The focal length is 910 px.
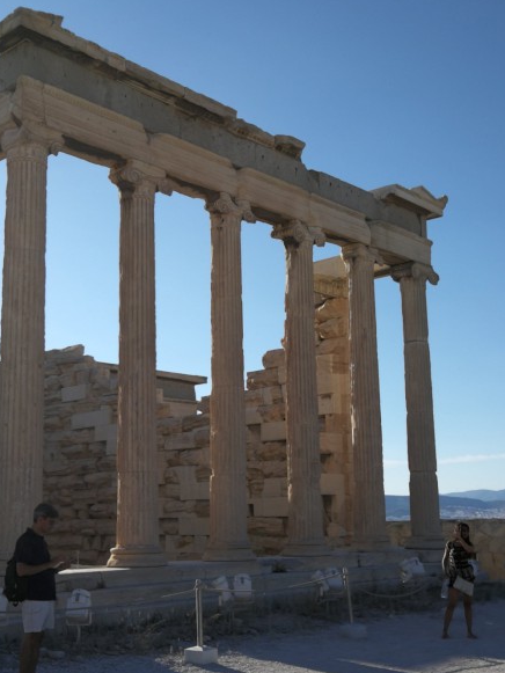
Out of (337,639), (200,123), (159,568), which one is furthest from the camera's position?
(200,123)

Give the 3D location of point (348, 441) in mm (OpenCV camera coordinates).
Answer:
(2303, 2540, 21834)

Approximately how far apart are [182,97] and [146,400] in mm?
5466

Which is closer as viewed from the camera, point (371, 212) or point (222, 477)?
point (222, 477)

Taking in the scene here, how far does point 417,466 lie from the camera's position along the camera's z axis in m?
20.9

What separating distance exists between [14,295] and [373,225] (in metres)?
9.82

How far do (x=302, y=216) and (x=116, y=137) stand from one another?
15.8 feet

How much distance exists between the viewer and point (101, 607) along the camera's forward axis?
12572mm

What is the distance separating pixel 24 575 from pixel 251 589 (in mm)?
6203

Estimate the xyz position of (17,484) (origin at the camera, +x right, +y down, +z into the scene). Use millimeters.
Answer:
(-3354, 2121, 13002)

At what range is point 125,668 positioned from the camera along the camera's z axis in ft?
31.9

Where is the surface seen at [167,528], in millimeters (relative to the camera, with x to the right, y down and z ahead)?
(-2066, 4666, 22001)

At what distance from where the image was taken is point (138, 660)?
10.2m

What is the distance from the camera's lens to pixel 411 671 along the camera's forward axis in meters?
10.0

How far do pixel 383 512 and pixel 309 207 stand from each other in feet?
21.9

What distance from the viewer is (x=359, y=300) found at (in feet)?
65.3

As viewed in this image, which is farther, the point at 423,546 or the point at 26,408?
the point at 423,546

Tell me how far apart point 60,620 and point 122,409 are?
4.24 metres

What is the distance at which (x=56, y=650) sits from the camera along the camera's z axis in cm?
1045

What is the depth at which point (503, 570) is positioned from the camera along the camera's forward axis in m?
21.4

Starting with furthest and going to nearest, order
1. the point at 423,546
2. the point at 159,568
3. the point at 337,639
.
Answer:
the point at 423,546 > the point at 159,568 > the point at 337,639

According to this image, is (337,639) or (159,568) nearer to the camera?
(337,639)

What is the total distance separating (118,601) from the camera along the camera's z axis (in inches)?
514
